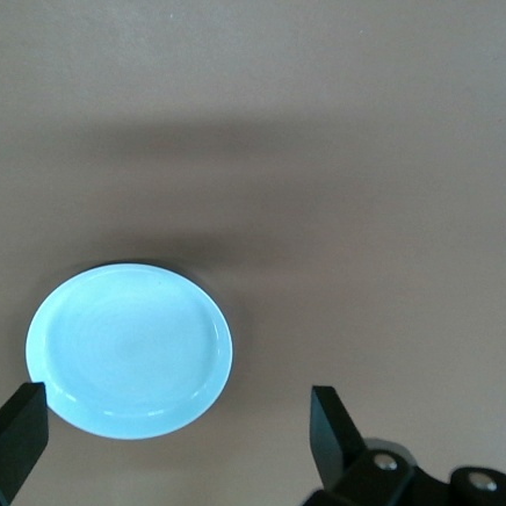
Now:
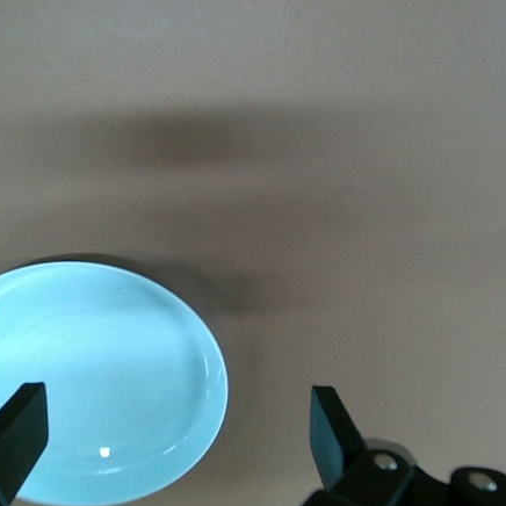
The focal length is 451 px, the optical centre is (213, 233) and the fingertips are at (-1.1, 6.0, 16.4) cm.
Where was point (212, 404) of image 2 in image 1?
[222, 362]
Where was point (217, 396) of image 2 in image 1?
[225, 356]
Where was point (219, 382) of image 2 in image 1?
[227, 346]
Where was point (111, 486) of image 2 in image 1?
[150, 424]
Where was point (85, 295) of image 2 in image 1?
[129, 287]
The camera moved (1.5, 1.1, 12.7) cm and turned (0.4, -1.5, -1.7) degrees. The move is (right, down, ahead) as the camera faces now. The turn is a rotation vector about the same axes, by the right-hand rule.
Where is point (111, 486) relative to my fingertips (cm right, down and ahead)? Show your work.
Match in image 1: (150, 424)
Lens distortion: small
Without the rotation = (150, 424) rotated by (-0.4, 1.5, 1.7) degrees = (156, 425)
Shift in y = 425 − 486 = -61 px
Pixels from centre = 425 − 233 = 192 px
Depth = (focal length × move down − pixels from centre × move ahead) / shift = (451 × 1.1 − 192 × 12.7) / (-61) = (496.1 − 2438.4) / (-61) = -1942.3 / (-61) = 31.8 cm
Right of the camera ≈ -7.2 cm
Down from the camera ≈ 18.1 cm
Offset = (right, down, depth) − fingertips = (-7.2, 18.1, 31.8) − (-1.1, 6.0, 16.4) = (-6.1, 12.1, 15.4) cm
Between the fingers? no
